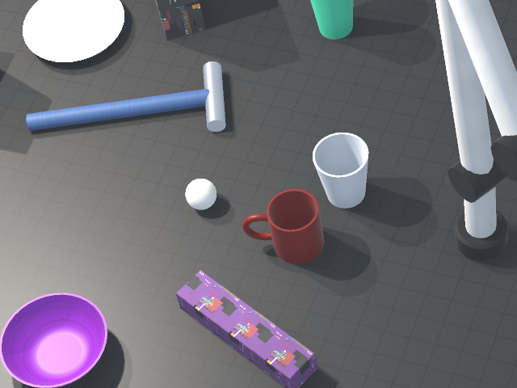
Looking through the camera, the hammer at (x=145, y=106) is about 235 cm away.
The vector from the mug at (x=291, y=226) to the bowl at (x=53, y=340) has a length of 35 cm.
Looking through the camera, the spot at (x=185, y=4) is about 240 cm away.
